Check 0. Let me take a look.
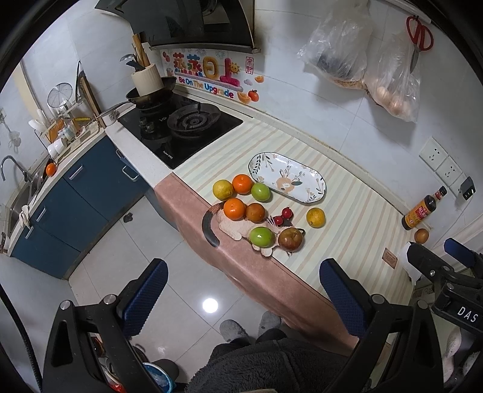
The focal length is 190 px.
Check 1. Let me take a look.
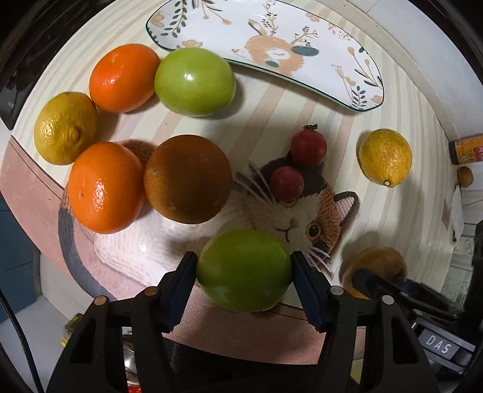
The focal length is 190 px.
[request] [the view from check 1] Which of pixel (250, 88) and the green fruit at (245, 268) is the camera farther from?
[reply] pixel (250, 88)
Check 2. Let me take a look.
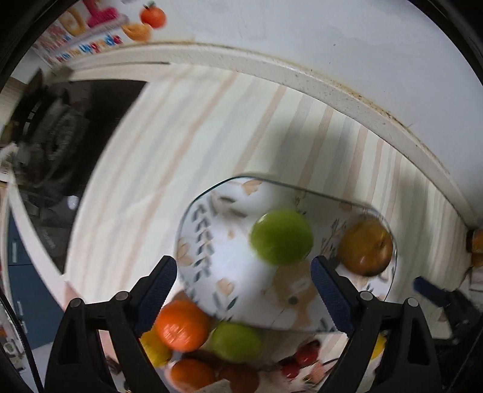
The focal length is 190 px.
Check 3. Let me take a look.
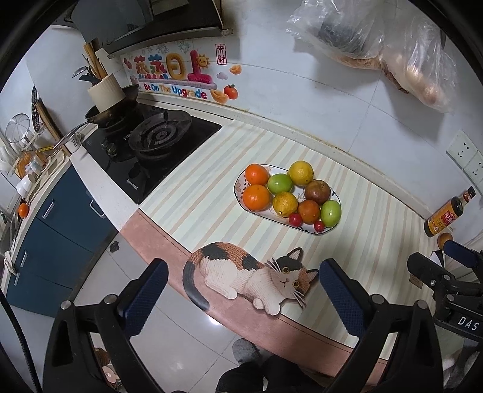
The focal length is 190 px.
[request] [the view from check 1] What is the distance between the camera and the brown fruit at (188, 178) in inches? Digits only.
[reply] 3.6
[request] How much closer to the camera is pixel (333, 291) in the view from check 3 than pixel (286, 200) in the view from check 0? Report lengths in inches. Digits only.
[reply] 19.6
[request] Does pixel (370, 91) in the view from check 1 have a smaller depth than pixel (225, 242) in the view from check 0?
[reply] Yes
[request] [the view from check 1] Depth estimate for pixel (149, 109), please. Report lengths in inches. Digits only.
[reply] 5.1
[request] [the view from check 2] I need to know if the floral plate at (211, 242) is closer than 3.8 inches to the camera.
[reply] No
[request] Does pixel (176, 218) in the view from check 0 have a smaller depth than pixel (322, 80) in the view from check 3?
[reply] No
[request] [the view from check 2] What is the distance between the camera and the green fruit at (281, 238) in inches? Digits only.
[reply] 6.2
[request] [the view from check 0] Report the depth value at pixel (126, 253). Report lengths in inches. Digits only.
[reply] 48.5
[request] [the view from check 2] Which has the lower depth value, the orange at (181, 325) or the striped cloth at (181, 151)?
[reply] orange
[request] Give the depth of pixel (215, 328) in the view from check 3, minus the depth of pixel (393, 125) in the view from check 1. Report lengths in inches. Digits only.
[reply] 29.8
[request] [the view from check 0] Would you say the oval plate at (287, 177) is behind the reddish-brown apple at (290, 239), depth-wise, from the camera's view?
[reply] Yes
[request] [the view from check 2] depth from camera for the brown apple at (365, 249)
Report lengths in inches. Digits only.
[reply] 5.8
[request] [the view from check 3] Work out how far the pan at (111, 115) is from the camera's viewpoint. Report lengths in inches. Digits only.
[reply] 23.8
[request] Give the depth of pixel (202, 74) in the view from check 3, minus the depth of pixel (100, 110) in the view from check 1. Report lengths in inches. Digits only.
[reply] 17.1
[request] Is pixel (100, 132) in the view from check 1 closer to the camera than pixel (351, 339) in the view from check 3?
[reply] Yes
